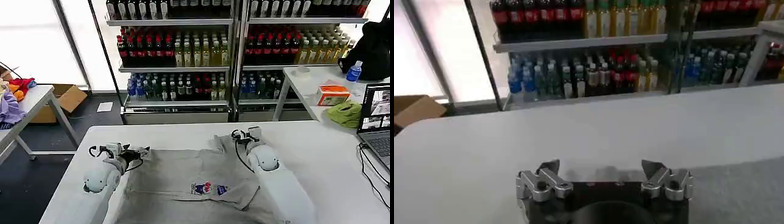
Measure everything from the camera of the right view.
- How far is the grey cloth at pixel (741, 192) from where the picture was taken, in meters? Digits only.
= 0.20
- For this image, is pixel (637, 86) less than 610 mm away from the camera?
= nope
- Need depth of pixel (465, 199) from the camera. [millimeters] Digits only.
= 202
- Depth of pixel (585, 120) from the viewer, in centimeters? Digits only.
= 31
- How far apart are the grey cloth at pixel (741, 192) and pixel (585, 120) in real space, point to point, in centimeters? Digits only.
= 21
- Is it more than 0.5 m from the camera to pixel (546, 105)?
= yep
